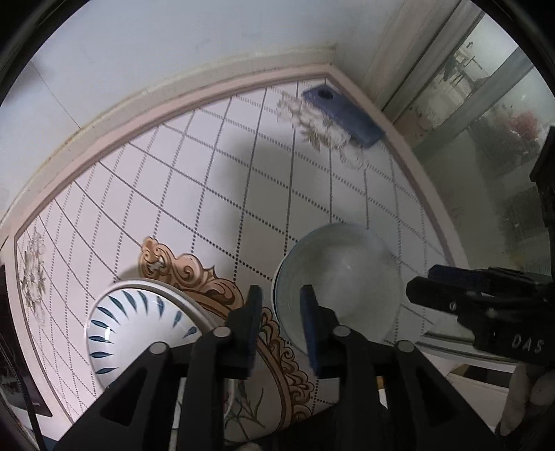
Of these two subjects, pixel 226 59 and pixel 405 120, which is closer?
pixel 226 59

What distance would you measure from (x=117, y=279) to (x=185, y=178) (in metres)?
0.172

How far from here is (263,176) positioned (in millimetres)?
282

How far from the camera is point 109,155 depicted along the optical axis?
0.264m

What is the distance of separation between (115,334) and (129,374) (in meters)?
0.231

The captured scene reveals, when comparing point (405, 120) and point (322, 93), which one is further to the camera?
point (405, 120)

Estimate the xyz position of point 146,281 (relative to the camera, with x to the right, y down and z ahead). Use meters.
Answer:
(-0.140, 0.050, 0.193)

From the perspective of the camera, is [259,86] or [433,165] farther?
[433,165]

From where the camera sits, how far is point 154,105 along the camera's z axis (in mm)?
286

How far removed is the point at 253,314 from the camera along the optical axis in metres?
0.093

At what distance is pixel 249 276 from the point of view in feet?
0.821

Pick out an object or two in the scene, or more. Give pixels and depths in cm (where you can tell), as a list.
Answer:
- dark blue phone [343, 116]: 31.8 cm
- white tabletop [215, 194]: 26.9 cm
- pale bluish glazed ceramic bowl [343, 278]

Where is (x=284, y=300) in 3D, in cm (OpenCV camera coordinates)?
(0.5, 4.7, 14.9)

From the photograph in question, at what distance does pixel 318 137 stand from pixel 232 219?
0.185 meters

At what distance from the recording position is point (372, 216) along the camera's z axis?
0.939 ft

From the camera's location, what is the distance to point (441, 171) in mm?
384

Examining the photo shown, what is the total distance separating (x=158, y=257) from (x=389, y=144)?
0.412 metres

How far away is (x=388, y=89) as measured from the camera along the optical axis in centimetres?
34.5
